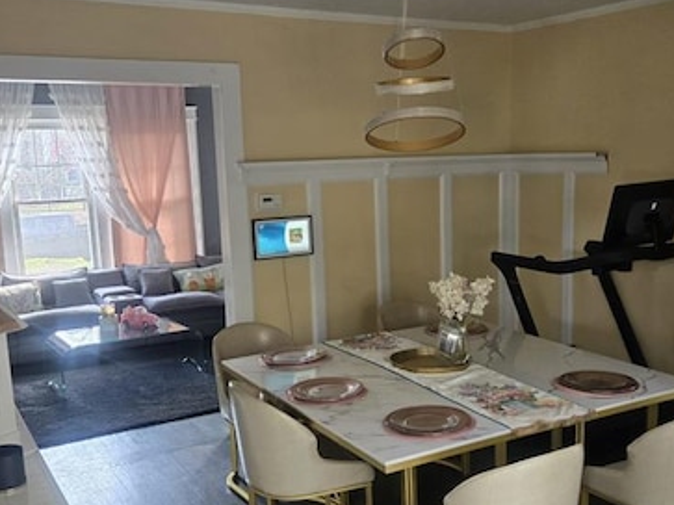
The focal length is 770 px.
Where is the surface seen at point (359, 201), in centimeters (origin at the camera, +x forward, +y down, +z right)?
(524, -34, 16)

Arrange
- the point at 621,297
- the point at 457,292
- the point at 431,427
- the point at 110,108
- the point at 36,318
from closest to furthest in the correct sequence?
the point at 431,427, the point at 457,292, the point at 621,297, the point at 36,318, the point at 110,108

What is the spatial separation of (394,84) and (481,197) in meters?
2.45

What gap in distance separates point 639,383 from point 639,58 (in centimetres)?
228

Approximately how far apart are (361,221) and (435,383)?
2.07 metres

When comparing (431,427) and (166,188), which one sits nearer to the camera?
(431,427)

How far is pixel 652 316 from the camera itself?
465 cm

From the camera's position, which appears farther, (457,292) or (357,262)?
(357,262)

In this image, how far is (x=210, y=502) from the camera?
12.9ft

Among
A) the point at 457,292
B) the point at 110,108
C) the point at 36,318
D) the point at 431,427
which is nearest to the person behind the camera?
the point at 431,427

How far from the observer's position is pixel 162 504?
394cm

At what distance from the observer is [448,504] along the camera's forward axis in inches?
96.6

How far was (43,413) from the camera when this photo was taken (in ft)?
18.3

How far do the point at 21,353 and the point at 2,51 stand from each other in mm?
3339

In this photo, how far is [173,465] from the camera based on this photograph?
4457 millimetres

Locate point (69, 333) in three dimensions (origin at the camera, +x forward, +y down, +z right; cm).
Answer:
(662, 69, -226)

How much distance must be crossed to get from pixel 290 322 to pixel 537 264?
174 cm

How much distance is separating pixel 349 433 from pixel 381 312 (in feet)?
6.85

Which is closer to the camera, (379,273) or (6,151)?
(379,273)

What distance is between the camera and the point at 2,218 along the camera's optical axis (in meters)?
7.99

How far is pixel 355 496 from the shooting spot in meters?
3.93

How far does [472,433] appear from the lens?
2.75 metres

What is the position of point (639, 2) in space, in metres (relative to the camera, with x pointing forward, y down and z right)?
(4.56, -1.48, 1.81)
